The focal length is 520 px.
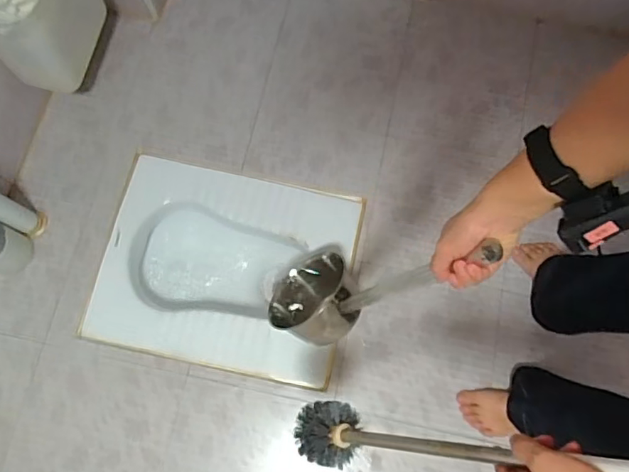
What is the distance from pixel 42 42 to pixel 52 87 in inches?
7.27

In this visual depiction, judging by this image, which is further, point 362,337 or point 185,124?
point 185,124

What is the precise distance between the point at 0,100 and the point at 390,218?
844 millimetres

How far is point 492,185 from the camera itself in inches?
18.99

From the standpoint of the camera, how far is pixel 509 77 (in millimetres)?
1279

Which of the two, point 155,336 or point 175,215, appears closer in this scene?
point 155,336

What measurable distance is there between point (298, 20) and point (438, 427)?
1.09 meters

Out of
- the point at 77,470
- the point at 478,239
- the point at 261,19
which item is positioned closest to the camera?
the point at 478,239

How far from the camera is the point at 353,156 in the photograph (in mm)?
1209

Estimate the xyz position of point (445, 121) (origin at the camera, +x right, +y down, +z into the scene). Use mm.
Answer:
(316, -277, 1248)

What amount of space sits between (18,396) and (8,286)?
0.23m

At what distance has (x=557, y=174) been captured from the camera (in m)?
0.43

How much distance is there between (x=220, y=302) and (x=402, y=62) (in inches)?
29.31

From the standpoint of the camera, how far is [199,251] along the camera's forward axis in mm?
1230

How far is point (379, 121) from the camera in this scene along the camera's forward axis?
124.7 cm

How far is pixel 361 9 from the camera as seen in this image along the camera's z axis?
4.588 feet

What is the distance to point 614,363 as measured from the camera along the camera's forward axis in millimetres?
1045

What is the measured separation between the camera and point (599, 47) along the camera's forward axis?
1.23 m

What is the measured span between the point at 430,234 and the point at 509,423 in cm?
40.2

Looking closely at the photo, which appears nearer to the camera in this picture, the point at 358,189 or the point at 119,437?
the point at 119,437

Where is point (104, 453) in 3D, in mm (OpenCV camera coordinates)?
(-403, 416, 991)

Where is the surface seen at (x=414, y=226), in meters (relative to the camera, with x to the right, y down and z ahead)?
(0.220, -0.021, 1.136)

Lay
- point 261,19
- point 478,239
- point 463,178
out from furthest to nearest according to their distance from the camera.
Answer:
point 261,19, point 463,178, point 478,239
